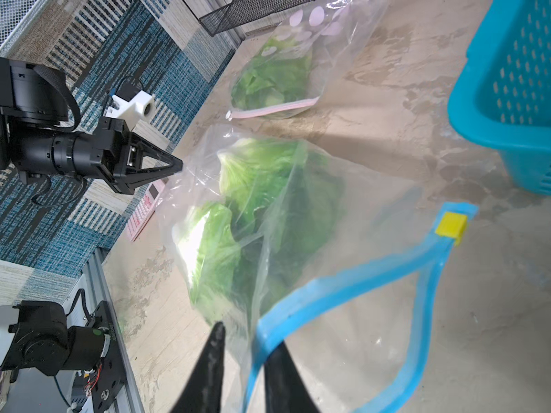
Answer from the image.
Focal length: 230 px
[INFO] the pink-zip bag seen at (x=311, y=49) along-axis offset from the fingertips: 0.31 m
[INFO] the pink-zip bag seen at (x=311, y=49) alignment move from the tool axis: right: 0.09 m; up: 0.12 m
